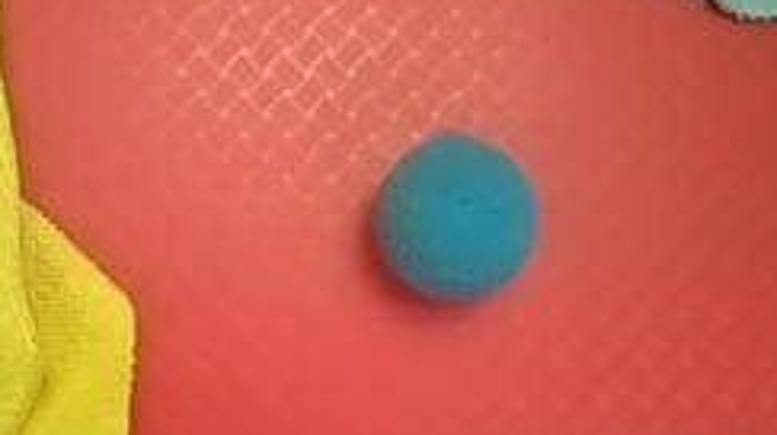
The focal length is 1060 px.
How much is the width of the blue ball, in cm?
About 3.9 centimetres.
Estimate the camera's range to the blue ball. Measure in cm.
About 25.0 centimetres.
